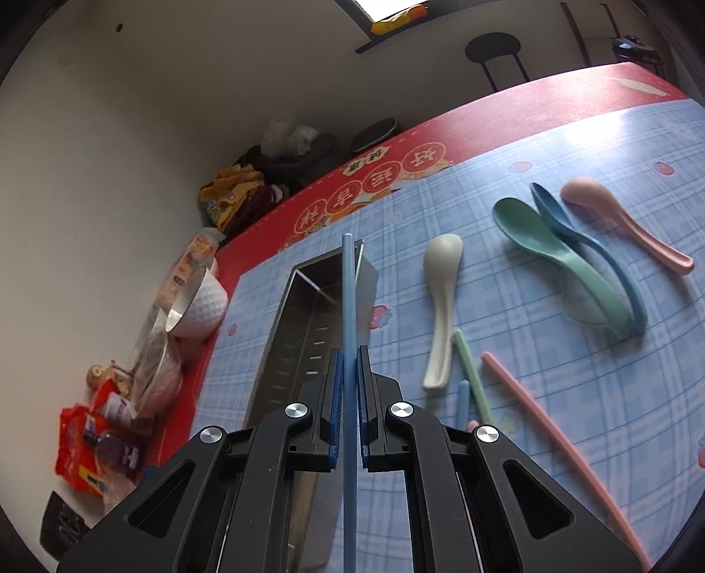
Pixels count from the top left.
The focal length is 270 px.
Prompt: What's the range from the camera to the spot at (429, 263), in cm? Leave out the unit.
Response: 21.5

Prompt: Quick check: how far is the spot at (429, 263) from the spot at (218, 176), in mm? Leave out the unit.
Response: 984

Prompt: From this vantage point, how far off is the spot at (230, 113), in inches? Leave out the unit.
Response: 39.3

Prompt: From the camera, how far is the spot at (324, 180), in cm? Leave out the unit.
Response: 52.8

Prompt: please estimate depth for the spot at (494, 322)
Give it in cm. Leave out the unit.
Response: 16.9

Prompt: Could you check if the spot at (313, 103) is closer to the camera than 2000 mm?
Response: Yes.

